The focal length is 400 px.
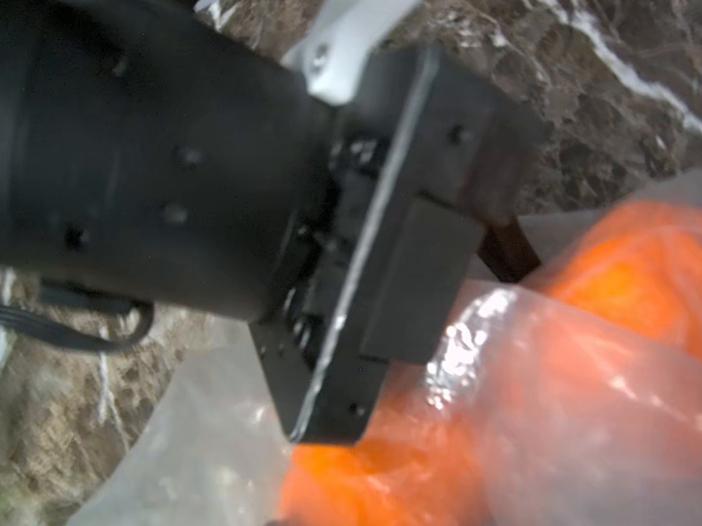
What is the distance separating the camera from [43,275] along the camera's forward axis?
7.3cm

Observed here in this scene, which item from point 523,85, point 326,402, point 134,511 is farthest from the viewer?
point 523,85

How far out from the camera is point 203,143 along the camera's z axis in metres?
0.072

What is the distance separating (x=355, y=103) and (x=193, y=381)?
0.151 metres

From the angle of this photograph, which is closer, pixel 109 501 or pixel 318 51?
pixel 318 51

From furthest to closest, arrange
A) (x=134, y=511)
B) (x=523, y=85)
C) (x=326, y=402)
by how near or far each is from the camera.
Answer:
(x=523, y=85)
(x=134, y=511)
(x=326, y=402)

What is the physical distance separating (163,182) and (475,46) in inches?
7.85

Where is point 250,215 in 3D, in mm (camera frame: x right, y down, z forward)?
(-18, -8, 76)

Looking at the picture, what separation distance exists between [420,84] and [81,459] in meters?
0.215

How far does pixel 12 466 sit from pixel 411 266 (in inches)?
9.33

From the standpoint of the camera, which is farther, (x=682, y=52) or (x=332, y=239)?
(x=682, y=52)

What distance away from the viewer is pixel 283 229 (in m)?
0.079

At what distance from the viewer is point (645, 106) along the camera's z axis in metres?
0.175

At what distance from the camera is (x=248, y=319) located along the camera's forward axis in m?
0.088

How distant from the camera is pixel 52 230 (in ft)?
0.220

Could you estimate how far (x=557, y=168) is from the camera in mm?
176

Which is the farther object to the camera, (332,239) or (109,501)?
(109,501)

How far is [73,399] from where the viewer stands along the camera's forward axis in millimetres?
203

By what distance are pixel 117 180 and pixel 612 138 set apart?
189mm

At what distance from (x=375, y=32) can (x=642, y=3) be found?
19.8 centimetres

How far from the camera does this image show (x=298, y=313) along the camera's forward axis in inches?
3.11

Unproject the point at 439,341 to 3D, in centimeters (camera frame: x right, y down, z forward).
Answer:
(1.6, 1.3, 6.9)

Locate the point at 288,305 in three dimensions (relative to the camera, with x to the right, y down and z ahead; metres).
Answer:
(-0.013, 0.009, 0.084)
